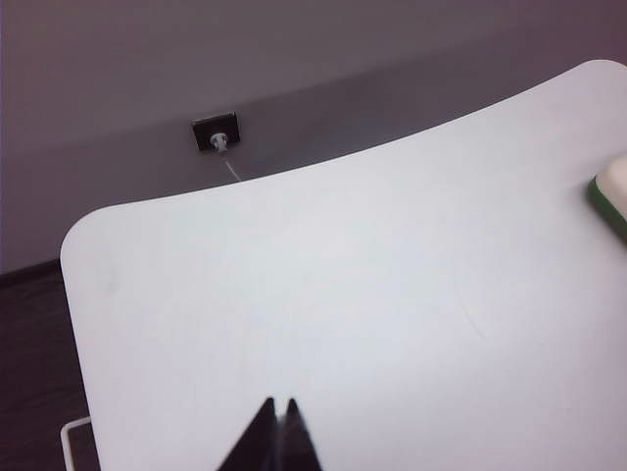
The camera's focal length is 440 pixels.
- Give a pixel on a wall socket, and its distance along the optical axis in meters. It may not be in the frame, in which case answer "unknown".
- 215,129, 0.900 metres
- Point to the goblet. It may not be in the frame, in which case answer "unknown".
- unknown
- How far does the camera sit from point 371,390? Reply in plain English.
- Maybe 0.390 metres.
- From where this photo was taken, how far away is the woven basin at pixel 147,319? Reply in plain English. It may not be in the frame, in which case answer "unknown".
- unknown
